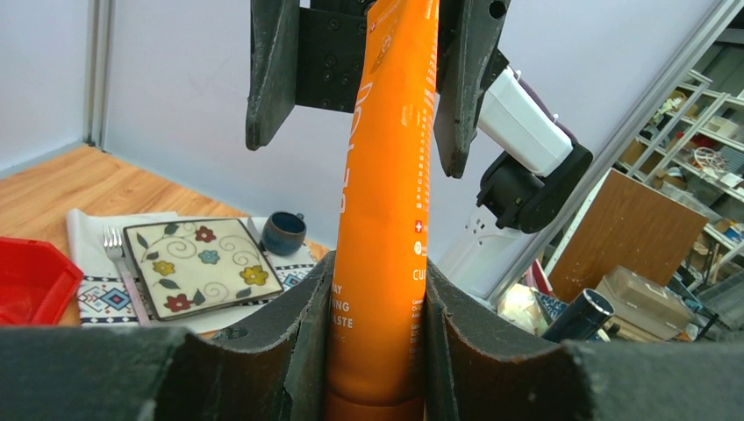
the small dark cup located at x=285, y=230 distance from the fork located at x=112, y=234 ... 11.8 in
